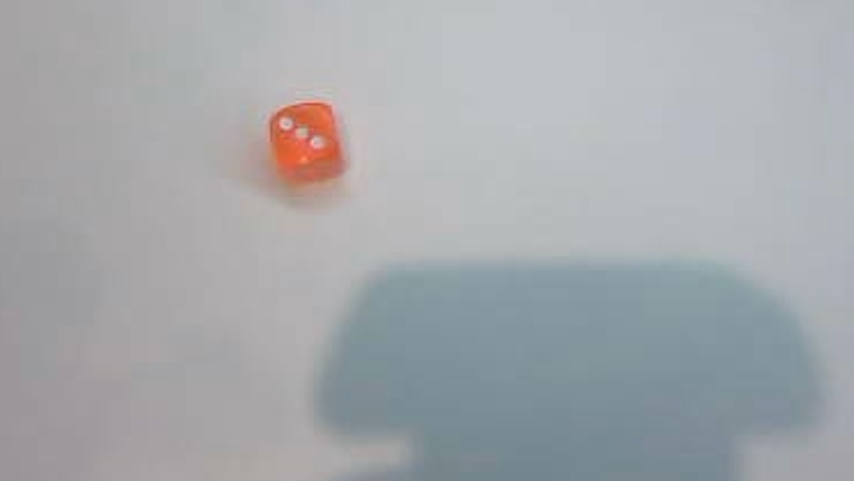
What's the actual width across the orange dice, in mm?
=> 12
